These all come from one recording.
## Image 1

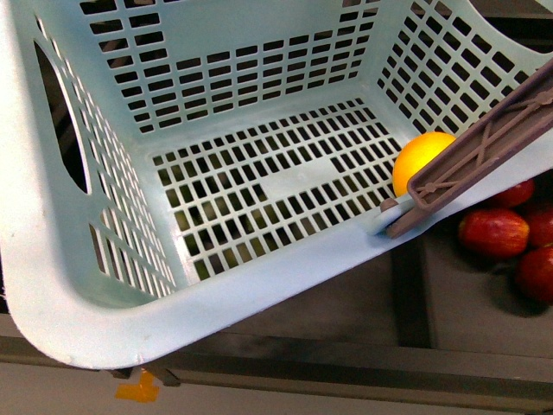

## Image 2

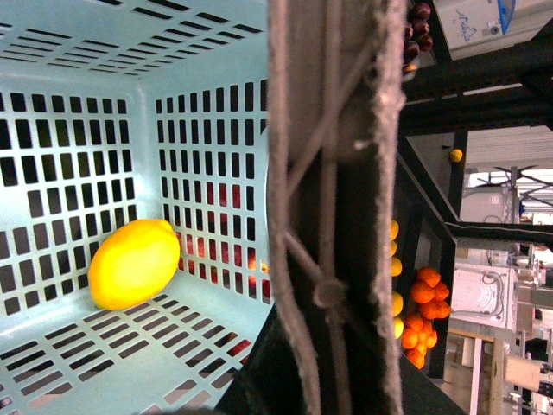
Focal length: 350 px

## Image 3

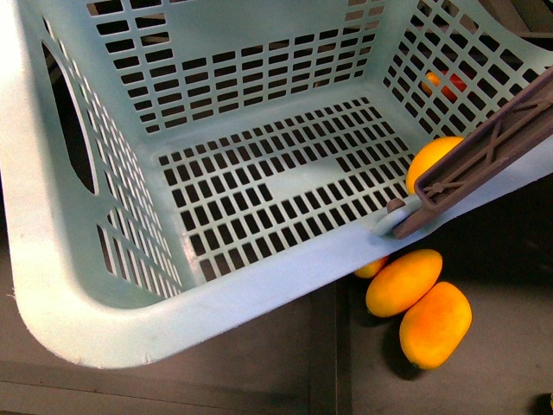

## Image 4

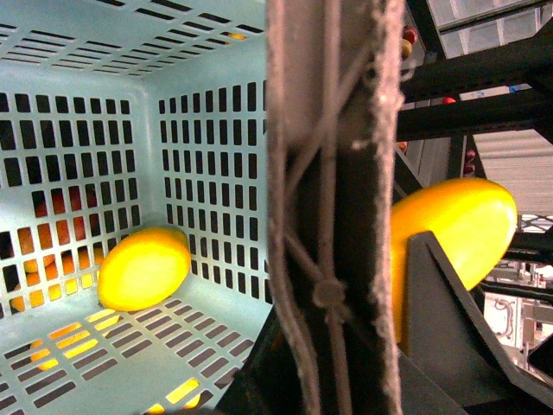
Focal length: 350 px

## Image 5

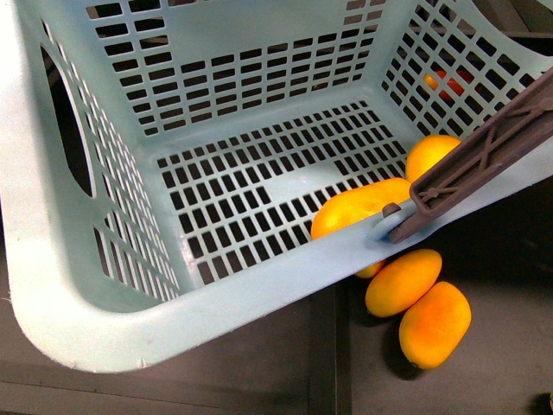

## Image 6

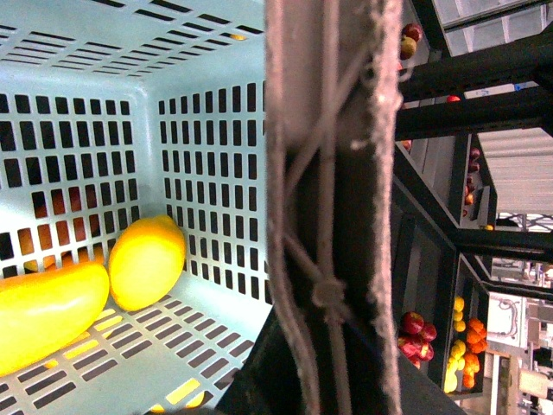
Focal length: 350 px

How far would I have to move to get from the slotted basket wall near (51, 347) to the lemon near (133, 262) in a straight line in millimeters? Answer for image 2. roughly 84 millimeters
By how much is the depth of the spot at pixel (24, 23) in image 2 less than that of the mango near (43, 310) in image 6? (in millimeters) 73 millimeters
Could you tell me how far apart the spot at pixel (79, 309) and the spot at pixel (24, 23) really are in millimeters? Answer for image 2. roughly 224 millimeters
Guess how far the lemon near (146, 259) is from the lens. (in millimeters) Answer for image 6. roughly 293 millimeters
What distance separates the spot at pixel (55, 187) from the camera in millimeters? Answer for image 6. roughly 264 millimeters
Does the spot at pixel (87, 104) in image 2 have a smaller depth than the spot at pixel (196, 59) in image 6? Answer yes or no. no
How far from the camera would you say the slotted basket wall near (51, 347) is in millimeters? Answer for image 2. roughly 261 millimeters
